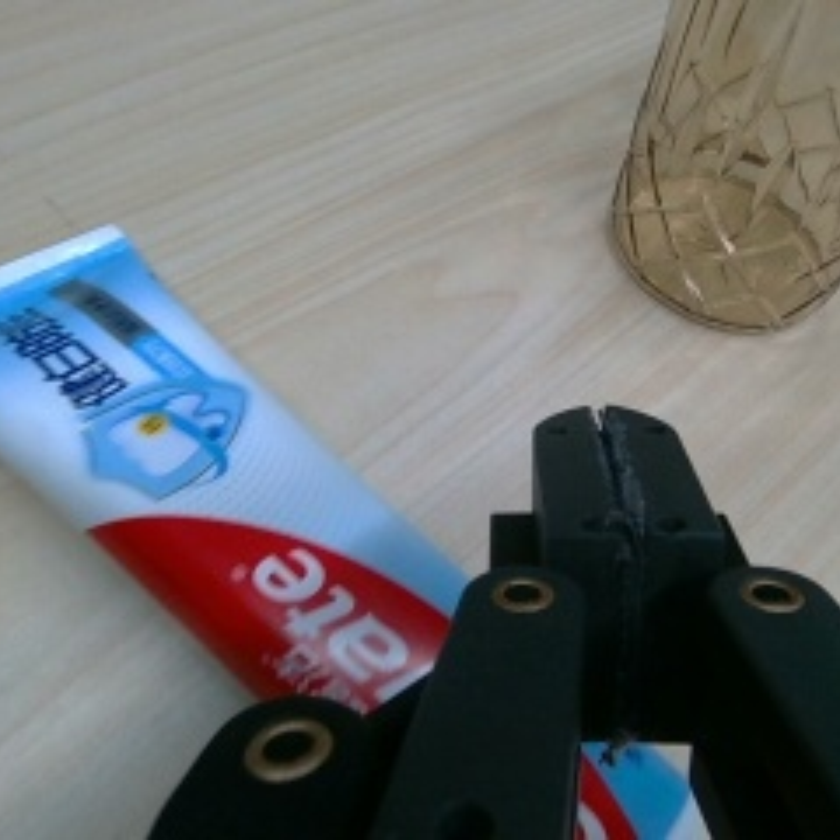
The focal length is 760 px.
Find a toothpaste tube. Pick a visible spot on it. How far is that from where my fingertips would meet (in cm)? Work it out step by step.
Where the fingertips would meet: pixel (597, 470), depth ~ 11.4 cm
Toothpaste tube: pixel (54, 351), depth ~ 15.5 cm
Forward = object depth - fingertip depth = 15.5 - 11.4 = 4.1 cm
Right of the fingertips ~ -10.8 cm
Down from the fingertips ~ -2.2 cm
Distance = sqrt(forward**2 + right**2 + down**2) = sqrt(4.1**2 + (-10.8)**2 + (-2.2)**2) = 11.8 cm
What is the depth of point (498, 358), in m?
0.197
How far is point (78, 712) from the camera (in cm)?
13.8
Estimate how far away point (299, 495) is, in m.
0.139
